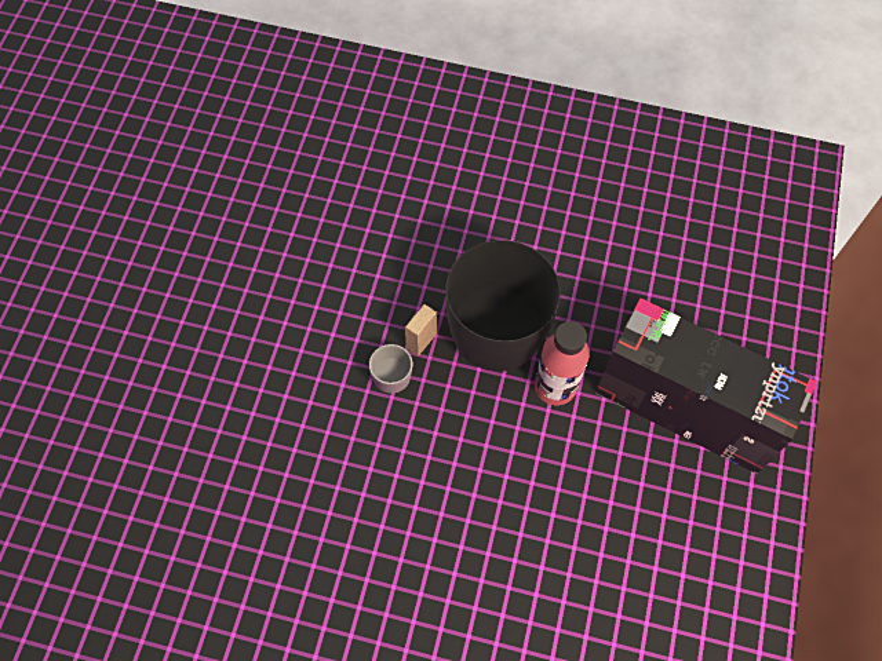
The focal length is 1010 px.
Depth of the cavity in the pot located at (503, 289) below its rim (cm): 9.1
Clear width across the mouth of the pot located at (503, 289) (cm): 11.3
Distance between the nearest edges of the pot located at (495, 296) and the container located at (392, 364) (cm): 4.9
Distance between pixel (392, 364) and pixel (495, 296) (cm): 13.8
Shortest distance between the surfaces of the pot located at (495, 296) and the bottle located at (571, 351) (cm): 0.8
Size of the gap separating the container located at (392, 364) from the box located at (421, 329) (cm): 1.2
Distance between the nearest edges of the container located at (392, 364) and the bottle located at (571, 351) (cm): 13.0
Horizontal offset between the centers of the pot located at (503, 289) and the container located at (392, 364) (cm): 12.6
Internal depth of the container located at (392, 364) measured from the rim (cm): 2.7
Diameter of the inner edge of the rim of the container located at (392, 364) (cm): 4.2
